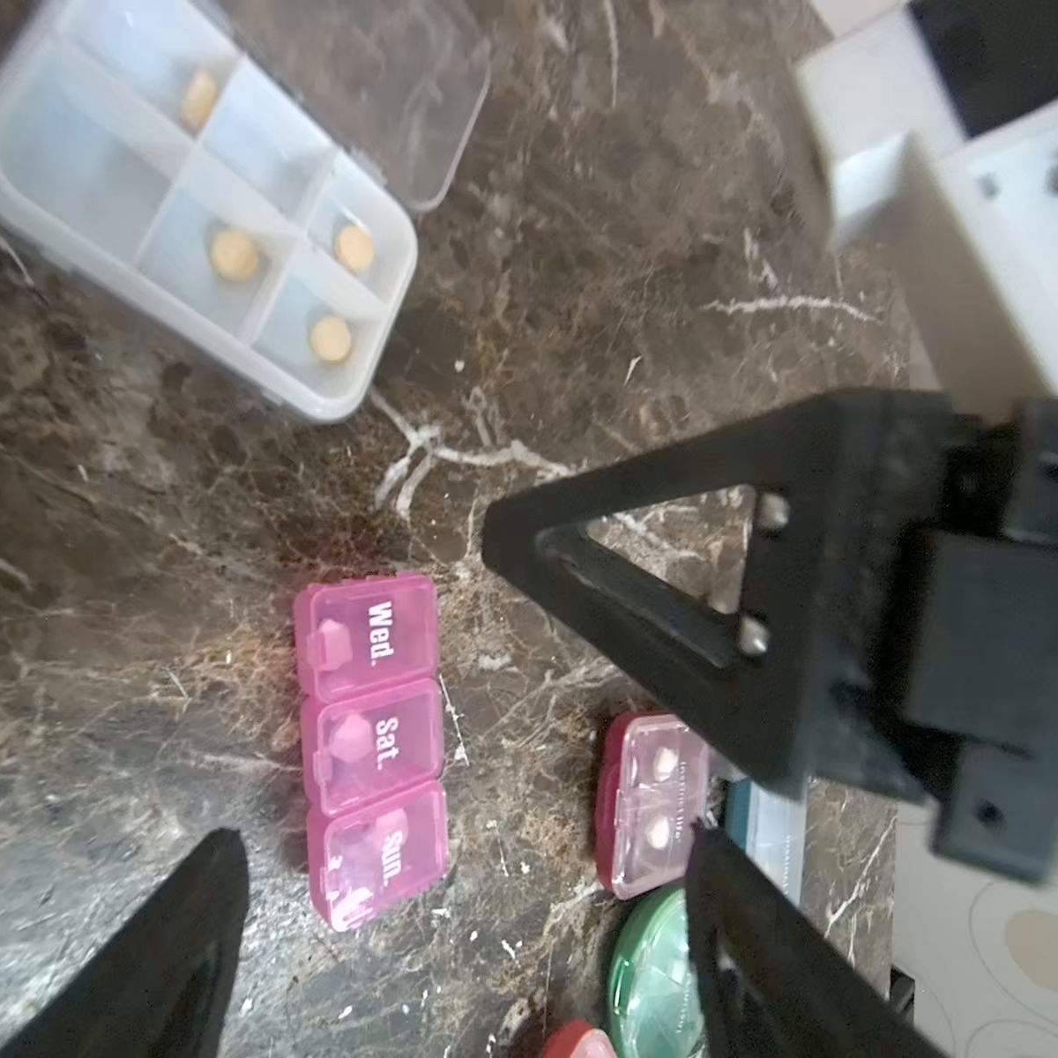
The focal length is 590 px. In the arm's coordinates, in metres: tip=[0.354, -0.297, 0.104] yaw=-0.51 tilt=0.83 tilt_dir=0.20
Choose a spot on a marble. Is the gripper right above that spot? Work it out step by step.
Marble: pixel (128, 512)
Where the gripper would land: (254, 733)
Gap right in the picture: about -0.033 m
Gap up in the picture: about 0.057 m
Picture right, in the arm's axes = (cos(yaw), sin(yaw)) = (cos(-0.51), sin(-0.51)) = (0.873, -0.488)
Picture up, in the arm's axes = (-sin(yaw), cos(yaw)) = (0.488, 0.873)
Move = gap right * picture right + gap up * picture up = -0.033 * (0.873, -0.488) + 0.057 * (0.488, 0.873) = (-0.001, 0.066) m
New position = tip + move = (0.354, -0.297) + (-0.001, 0.066) = (0.353, -0.231) m
Length of the move = sqrt((-0.001)^2 + 0.066^2) = 0.066 m
Lined up (within 0.02 m)? 0.066 >= 0.02, so no
